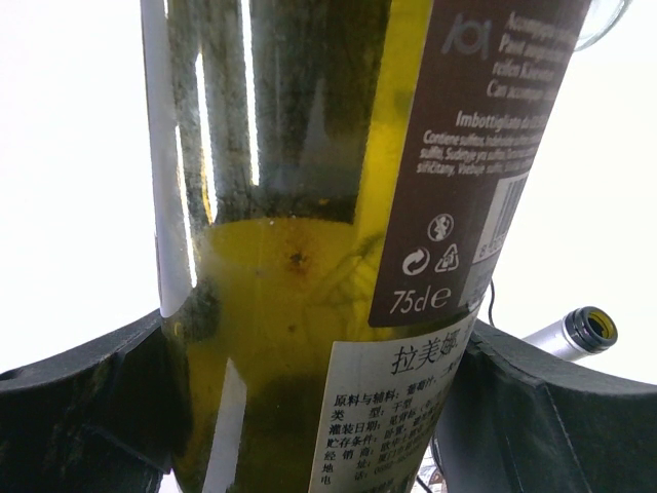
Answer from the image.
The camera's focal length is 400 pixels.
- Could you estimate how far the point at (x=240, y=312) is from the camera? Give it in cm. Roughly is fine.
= 7
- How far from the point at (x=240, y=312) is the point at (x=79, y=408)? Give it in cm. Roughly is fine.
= 4
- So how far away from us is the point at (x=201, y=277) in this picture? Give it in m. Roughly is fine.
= 0.07
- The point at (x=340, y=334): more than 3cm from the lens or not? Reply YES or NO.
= YES
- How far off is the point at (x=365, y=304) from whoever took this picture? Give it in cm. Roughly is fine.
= 6
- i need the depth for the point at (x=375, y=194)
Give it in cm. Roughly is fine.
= 6
